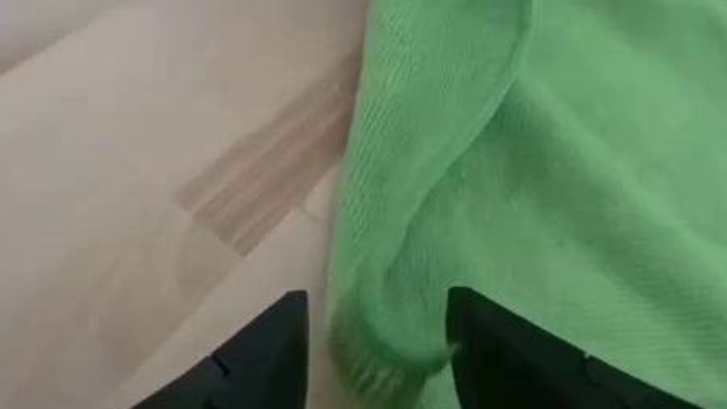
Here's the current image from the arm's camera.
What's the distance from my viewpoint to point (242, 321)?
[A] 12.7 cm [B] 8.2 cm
[A]
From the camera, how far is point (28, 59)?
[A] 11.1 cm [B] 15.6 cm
[B]
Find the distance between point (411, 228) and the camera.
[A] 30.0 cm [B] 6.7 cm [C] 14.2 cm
[C]
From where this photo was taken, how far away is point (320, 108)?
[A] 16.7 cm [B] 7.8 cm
[A]
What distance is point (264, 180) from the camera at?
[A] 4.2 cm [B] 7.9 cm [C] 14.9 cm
[C]
